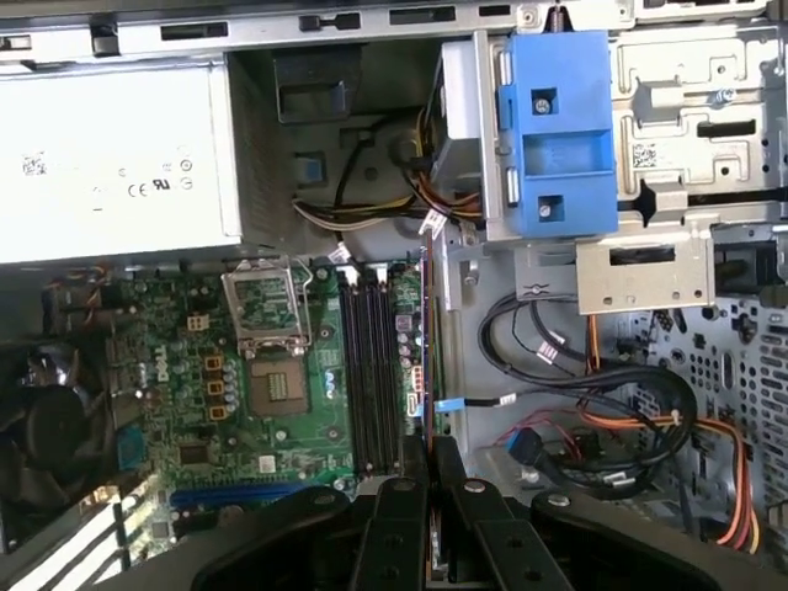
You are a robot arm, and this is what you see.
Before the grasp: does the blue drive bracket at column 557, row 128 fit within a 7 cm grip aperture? Yes.
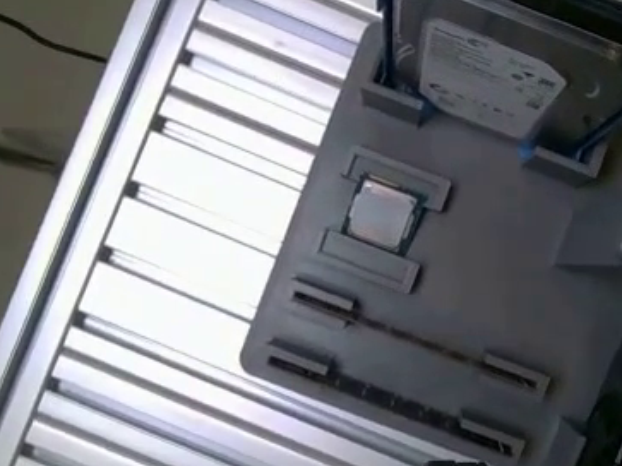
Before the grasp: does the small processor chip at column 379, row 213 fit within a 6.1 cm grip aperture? Yes.
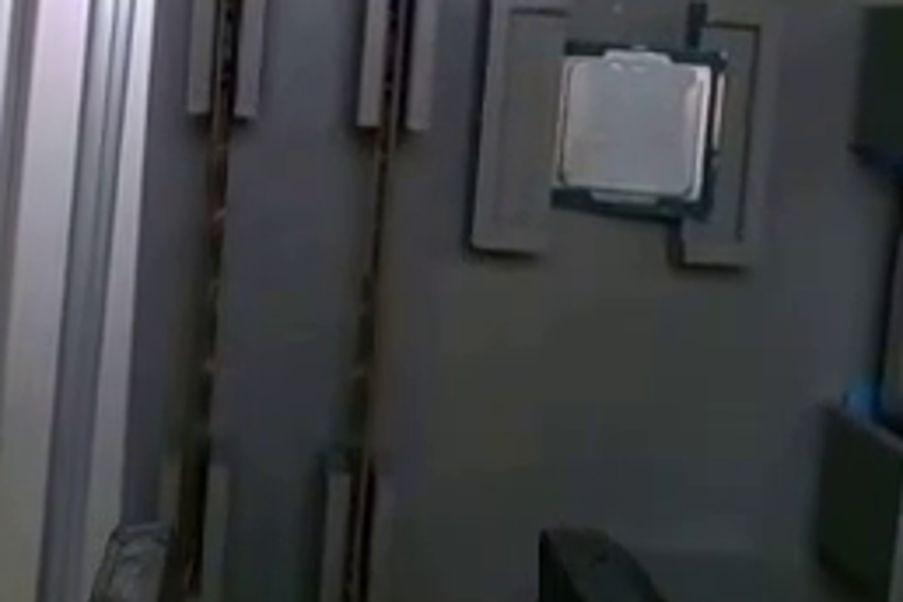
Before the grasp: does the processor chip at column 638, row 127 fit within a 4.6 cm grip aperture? Yes.
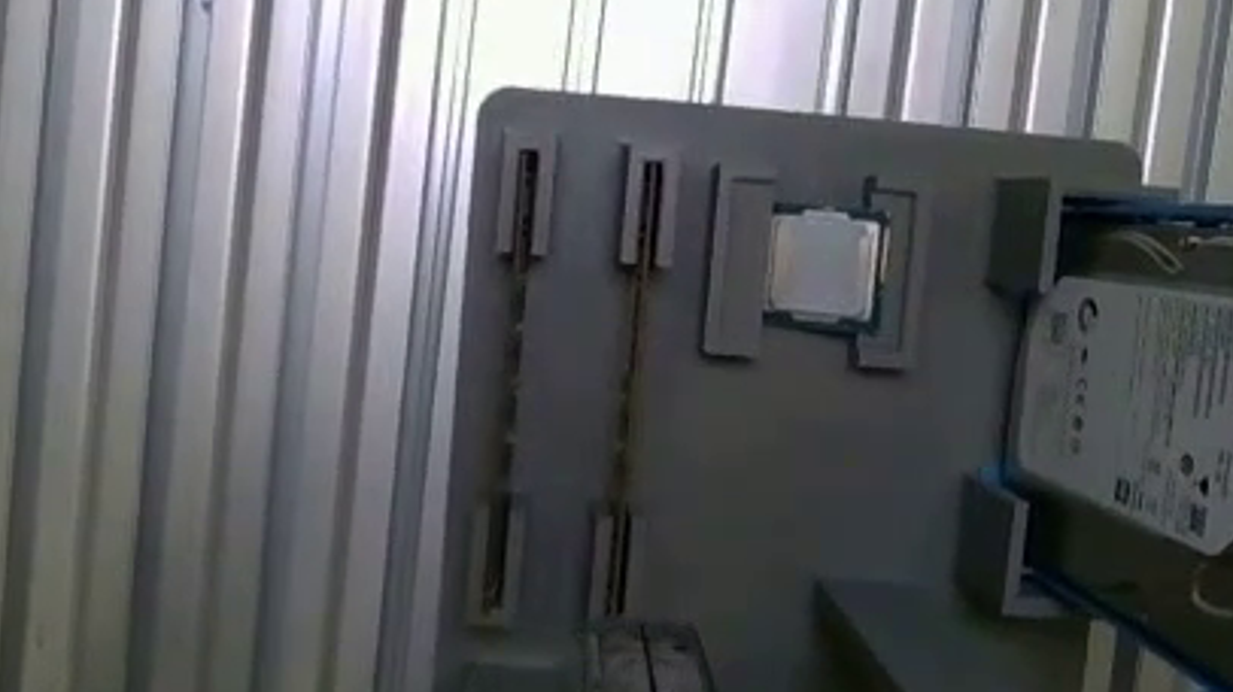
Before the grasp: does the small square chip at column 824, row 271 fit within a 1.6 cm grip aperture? No.
